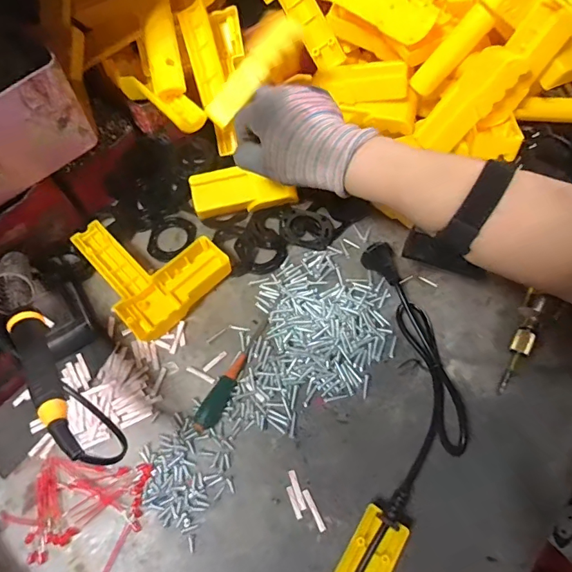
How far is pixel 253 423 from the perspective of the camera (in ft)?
1.234

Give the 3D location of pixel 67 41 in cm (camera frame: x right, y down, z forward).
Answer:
(-22.2, -24.8, 42.9)

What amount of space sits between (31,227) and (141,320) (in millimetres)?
152

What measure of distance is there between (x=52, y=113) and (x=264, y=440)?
34.6cm

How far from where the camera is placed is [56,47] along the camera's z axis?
1.397ft

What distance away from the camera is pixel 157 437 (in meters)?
0.375

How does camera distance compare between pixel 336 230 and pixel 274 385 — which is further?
pixel 336 230

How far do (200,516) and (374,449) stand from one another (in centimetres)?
15.6

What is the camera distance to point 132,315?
0.417 m

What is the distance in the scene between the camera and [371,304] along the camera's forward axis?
426 millimetres

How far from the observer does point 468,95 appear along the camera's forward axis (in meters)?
0.413

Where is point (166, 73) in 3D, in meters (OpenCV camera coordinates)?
(-0.121, -0.215, 0.427)

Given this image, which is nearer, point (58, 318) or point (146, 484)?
point (146, 484)

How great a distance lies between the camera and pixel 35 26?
0.423 m

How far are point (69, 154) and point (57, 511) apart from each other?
0.319 metres

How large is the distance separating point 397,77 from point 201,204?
9.87 inches

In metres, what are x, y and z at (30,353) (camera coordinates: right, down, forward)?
(-0.182, 0.048, 0.300)

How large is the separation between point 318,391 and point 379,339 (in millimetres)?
78

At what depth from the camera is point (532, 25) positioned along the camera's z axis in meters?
0.406

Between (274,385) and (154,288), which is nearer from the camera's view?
(274,385)

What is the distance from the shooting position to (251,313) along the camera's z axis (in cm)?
42.8

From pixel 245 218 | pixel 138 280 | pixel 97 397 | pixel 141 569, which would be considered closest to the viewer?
pixel 141 569

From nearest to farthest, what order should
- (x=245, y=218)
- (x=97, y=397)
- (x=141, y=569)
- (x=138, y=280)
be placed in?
(x=141, y=569) < (x=97, y=397) < (x=138, y=280) < (x=245, y=218)
